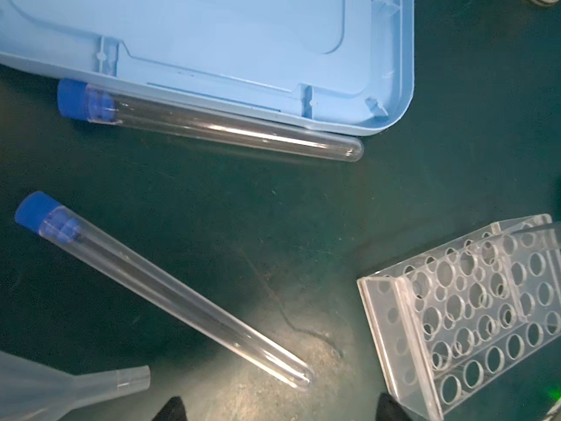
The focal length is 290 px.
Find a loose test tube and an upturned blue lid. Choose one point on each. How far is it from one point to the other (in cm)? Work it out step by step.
Loose test tube: at (162, 287), depth ≈ 14.8 cm
Upturned blue lid: at (185, 22), depth ≈ 15.6 cm
Offset across the image ≈ 13.2 cm
Depth offset = 15.6 - 14.8 = 0.8 cm
Straight-line distance = √(offset across the image² + depth offset²) = √(13.2² + 0.8²) = 13.2 cm
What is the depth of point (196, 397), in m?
0.149
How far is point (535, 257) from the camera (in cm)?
18.8
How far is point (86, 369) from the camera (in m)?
0.135
